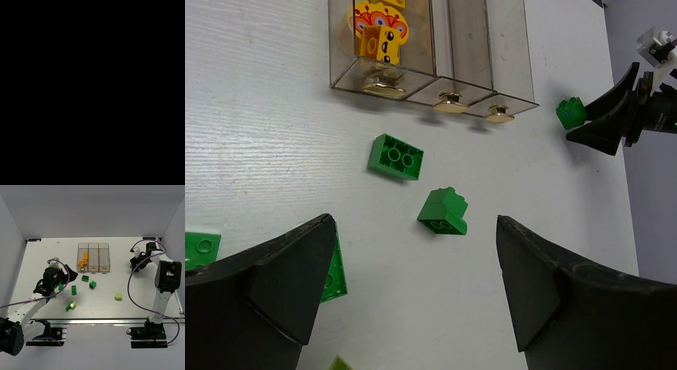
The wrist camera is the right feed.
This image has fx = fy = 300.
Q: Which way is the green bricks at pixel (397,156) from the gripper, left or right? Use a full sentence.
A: Measured against the claw, the green bricks at pixel (397,156) lie left.
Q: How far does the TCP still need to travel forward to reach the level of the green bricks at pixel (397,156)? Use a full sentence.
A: The gripper's remaining advance to be level with the green bricks at pixel (397,156) is 12.8 cm.
